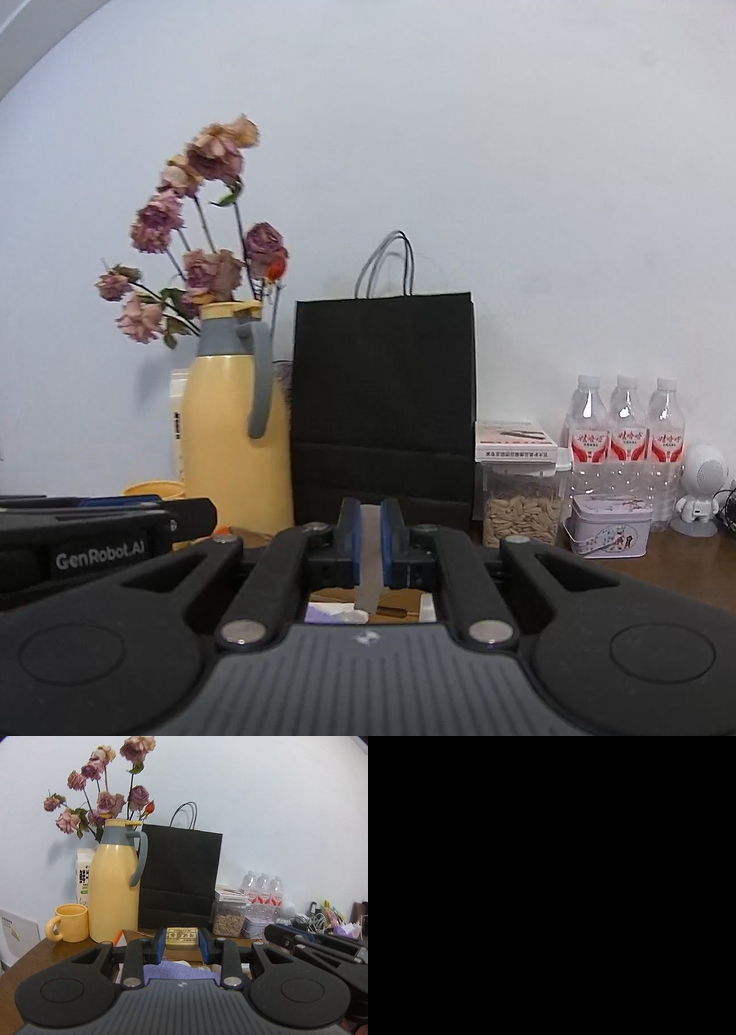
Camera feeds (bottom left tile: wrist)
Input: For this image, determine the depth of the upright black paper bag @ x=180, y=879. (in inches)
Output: Depth: 20.9 in.
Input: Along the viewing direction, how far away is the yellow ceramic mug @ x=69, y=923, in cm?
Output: 35.2 cm or so.
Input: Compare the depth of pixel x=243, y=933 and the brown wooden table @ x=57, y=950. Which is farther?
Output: Pixel x=243, y=933, by depth.
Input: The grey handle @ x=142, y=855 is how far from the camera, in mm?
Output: Looks like 364 mm.
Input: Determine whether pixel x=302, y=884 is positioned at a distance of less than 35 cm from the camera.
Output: nope
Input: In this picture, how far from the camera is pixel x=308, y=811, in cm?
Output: Its depth is about 59.9 cm.
